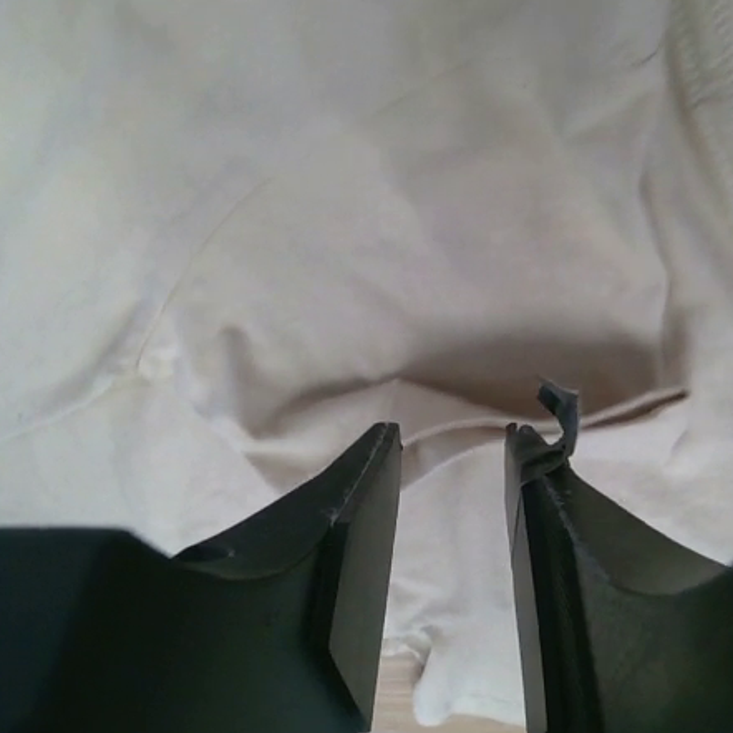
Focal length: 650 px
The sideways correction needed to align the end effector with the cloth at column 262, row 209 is 5.9 cm to the left.
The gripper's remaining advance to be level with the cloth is 8.0 cm.
